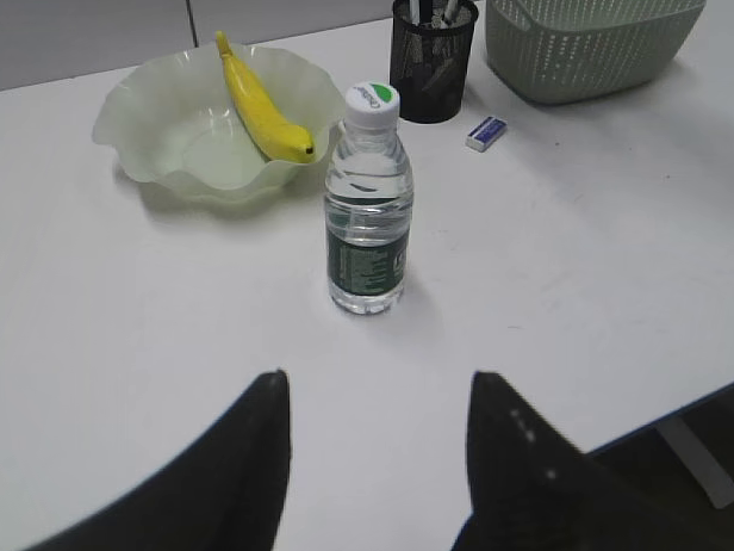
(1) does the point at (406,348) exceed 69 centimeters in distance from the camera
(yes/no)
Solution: no
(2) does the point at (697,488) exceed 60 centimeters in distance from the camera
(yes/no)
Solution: yes
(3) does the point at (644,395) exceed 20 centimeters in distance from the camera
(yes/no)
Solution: yes
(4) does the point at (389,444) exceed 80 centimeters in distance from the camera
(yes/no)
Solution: no
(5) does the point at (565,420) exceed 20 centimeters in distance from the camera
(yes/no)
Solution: yes
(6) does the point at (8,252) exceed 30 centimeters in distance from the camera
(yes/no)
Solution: yes
